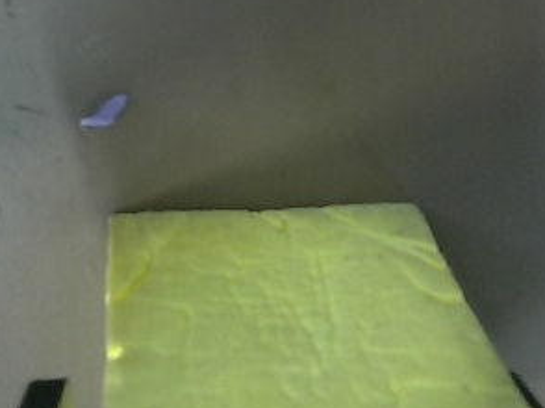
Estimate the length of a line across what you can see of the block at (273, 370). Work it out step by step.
Real size ≈ 5.7 cm
Edges: (106, 370), (506, 370)
Size in pixels = 506 - 106 = 400 px
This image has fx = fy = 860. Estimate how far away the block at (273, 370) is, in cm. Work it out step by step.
Distance from the camera = focal length × real size / size in pixels = 860 × 5.7 / 400 = 12.3 cm
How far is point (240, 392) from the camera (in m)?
0.116
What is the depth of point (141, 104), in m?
0.154
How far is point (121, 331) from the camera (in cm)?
12.9
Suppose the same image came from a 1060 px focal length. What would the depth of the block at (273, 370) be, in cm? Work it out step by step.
Distance from the camera = focal length × real size / size in pixels = 1060 × 5.7 / 400 = 15.1 cm
